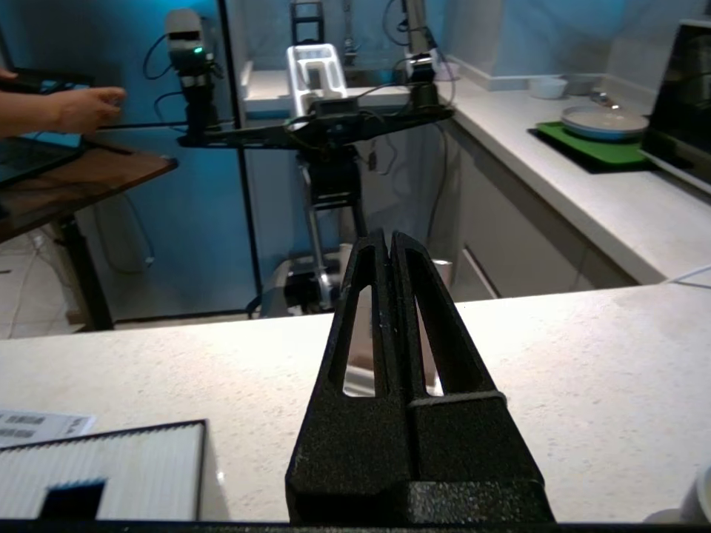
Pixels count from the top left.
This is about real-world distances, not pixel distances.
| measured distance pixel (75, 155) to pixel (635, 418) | 4ft |
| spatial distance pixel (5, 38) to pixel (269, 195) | 3ft |
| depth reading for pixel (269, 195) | 6ft |
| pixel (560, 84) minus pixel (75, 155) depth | 1ft |
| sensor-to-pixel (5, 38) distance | 4ft |
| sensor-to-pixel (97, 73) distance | 5ft |
